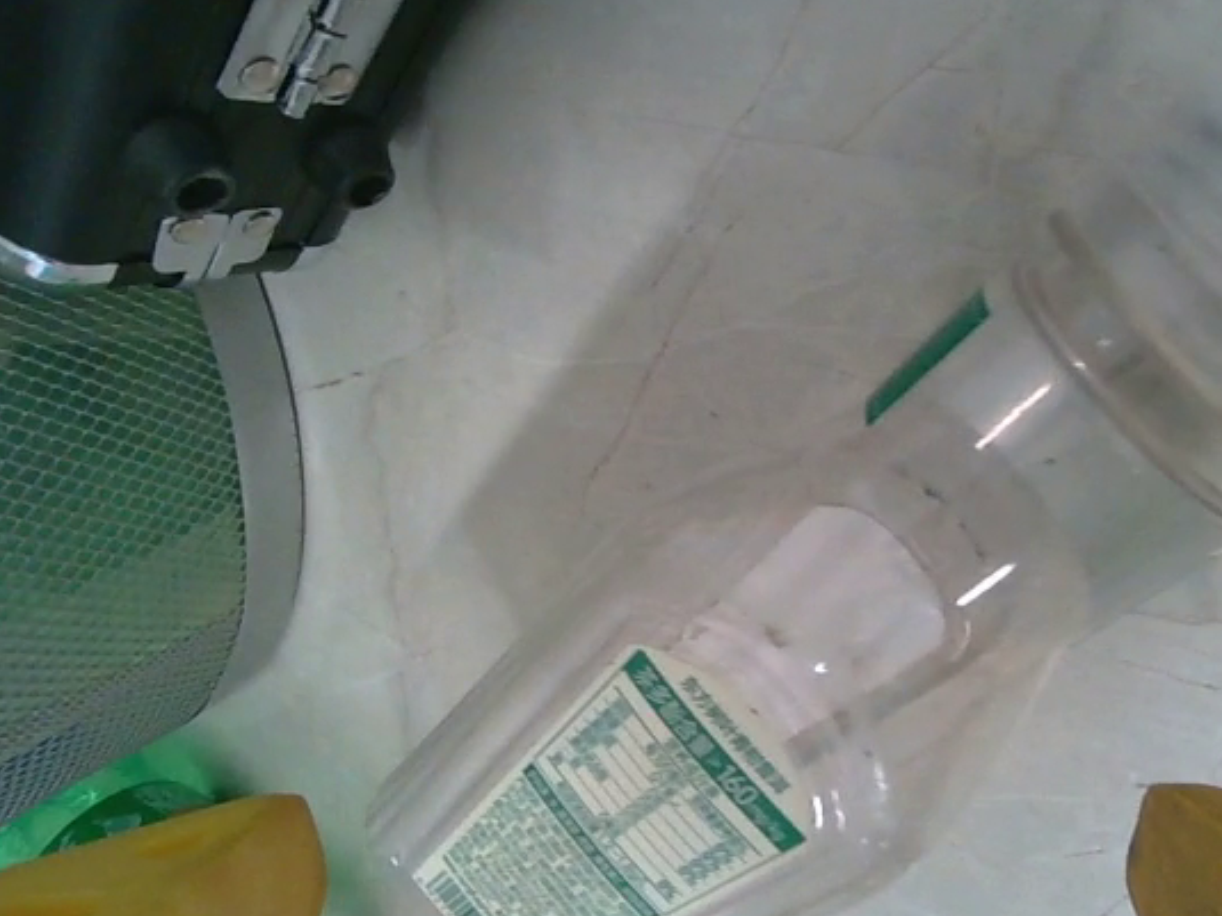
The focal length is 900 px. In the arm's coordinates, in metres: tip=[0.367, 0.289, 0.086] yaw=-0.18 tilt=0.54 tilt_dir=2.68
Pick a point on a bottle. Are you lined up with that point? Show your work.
Bottle: pixel (773, 686)
Spot straight below the gripper: (775, 778)
Offset right in the image ≈ -0.001 m
Offset up in the image ≈ 0.011 m
Image right, in the arm's axes = (cos(yaw), sin(yaw)) = (cos(-0.18), sin(-0.18)) = (0.984, -0.179)
Image up, in the arm's axes = (-sin(yaw), cos(yaw)) = (0.179, 0.984)
Move = offset right · image right + offset up · image up = -0.001 · (0.984, -0.179) + 0.011 · (0.179, 0.984) = (0.001, 0.011) m
New position = tip + move = (0.367, 0.289) + (0.001, 0.011) = (0.368, 0.300) m
Length of the move = √(0.001² + 0.011²) = 0.011 m
Lined up (within 0.02 m)? 0.011 < 0.02, so yes
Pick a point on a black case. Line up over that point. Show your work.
Black case: pixel (117, 142)
Spot straight below the gripper: (775, 778)
Offset right in the image ≈ -0.102 m
Offset up in the image ≈ 0.073 m
Image right, in the arm's axes = (cos(yaw), sin(yaw)) = (cos(-0.18), sin(-0.18)) = (0.984, -0.179)
Image up, in the arm's axes = (-sin(yaw), cos(yaw)) = (0.179, 0.984)
Move = offset right · image right + offset up · image up = -0.102 · (0.984, -0.179) + 0.073 · (0.179, 0.984) = (-0.087, 0.090) m
New position = tip + move = (0.367, 0.289) + (-0.087, 0.090) = (0.280, 0.379) m
Length of the move = √((-0.087)² + 0.090²) = 0.125 m
Already lined up (within 0.02 m)? 0.125 ≥ 0.02, so no
